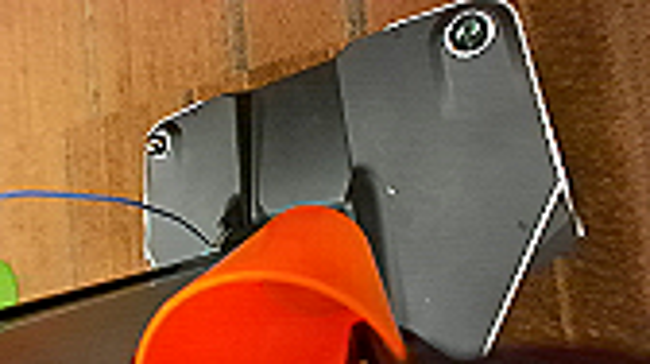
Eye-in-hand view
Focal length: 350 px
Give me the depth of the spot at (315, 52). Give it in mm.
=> 819 millimetres from the camera.
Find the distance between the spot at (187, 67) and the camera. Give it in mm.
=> Roughly 988 millimetres.
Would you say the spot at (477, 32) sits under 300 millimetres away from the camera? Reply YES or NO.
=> NO.
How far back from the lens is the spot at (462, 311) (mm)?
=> Depth: 388 millimetres.
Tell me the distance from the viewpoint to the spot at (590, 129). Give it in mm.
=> Depth: 600 millimetres.
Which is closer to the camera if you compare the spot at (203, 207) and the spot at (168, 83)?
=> I'd say the spot at (203, 207).
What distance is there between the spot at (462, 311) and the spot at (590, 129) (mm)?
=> I'd say 440 millimetres.
